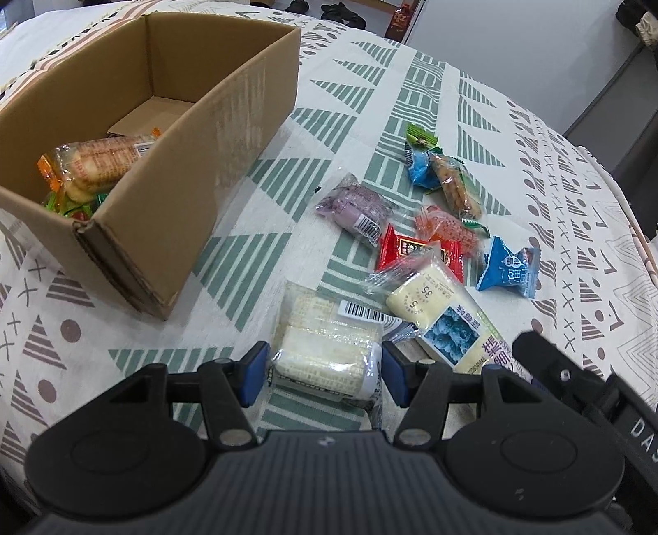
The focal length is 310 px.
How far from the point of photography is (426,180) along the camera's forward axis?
24.3 cm

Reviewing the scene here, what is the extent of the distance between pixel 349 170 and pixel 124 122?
0.677 feet

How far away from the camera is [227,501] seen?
0.040 meters

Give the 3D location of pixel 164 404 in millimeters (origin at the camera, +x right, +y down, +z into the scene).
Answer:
(-44, 35, 69)

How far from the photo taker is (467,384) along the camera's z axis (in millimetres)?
88

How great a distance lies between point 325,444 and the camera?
57mm

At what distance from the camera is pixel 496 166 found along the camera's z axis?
30.0cm

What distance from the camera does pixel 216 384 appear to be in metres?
0.081

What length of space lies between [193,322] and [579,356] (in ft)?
1.086

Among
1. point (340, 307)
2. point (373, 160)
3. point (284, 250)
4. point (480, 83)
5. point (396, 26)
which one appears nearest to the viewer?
point (340, 307)

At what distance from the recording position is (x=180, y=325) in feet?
0.521

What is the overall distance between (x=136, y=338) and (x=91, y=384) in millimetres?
44

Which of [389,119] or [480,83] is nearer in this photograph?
[389,119]

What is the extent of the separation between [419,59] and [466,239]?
36.3 cm

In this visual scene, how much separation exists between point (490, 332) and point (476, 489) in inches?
5.86

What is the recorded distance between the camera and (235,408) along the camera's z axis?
0.070m

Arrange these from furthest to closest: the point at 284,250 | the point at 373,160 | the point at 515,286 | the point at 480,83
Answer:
the point at 480,83, the point at 373,160, the point at 515,286, the point at 284,250

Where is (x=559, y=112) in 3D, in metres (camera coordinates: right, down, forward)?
(1.151, -0.791, 1.014)

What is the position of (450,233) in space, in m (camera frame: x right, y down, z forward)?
(0.093, -0.030, 0.214)

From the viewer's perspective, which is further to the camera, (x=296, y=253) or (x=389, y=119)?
(x=389, y=119)

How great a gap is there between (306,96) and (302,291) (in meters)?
0.231

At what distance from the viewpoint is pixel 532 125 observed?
15.09 inches

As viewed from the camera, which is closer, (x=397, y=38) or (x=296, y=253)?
(x=296, y=253)
